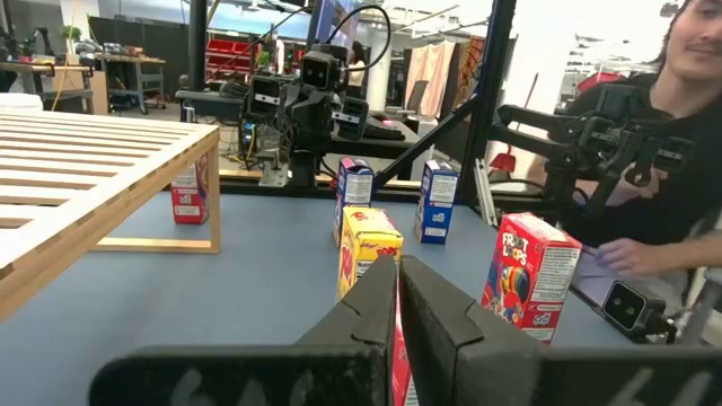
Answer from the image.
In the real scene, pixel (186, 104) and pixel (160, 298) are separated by 1.0 m, point to point.
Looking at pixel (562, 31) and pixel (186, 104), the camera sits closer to pixel (186, 104).
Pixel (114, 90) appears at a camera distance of 4.2 m.
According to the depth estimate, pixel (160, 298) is 0.4 m from the camera.
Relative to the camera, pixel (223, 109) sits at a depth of 1.3 m.
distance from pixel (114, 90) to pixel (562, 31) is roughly 5.0 m
